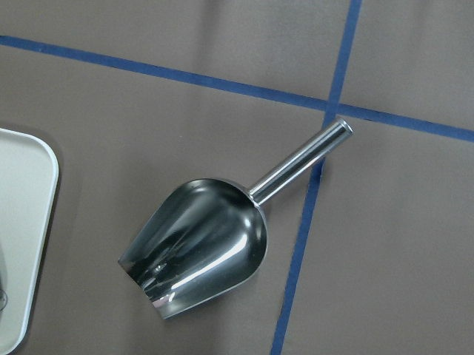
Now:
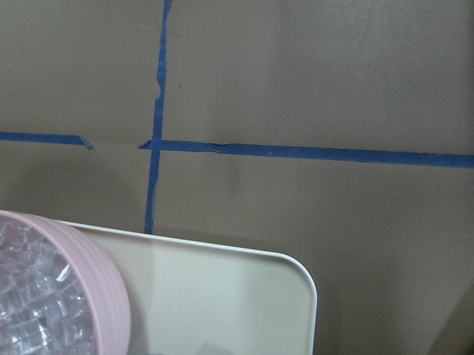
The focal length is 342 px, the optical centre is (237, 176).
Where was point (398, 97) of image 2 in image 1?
[148, 17]
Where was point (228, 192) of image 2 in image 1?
out of view
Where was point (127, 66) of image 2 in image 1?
out of view
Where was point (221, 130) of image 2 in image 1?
[1, 22]
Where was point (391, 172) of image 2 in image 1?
[134, 79]
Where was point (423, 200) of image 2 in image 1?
[154, 104]
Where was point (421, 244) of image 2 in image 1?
[148, 140]
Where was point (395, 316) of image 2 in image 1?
[121, 197]
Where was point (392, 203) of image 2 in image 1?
[131, 105]
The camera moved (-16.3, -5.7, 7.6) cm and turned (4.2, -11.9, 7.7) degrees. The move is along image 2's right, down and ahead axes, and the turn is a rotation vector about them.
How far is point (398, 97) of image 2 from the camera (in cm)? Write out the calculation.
In image 1: (148, 17)
Lens distortion: small
With the camera's turn undone = (148, 17) rotated by (-4.2, 11.9, -7.7) degrees = (205, 59)
Shift in x = 205 - 398 = -193 px
Pixels from centre = 205 - 237 = -32 px
Depth = (focal length × move right - pixels from centre × move ahead) / shift = (342 × (-16.3) - (-32) × 7.6) / (-193) = (-5574.6 - (-243.2)) / (-193) = -5331.4 / (-193) = 27.6 cm
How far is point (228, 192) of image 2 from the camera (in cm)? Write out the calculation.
In image 1: out of view, so can't triangulate
Depth ≈ 31.3 cm
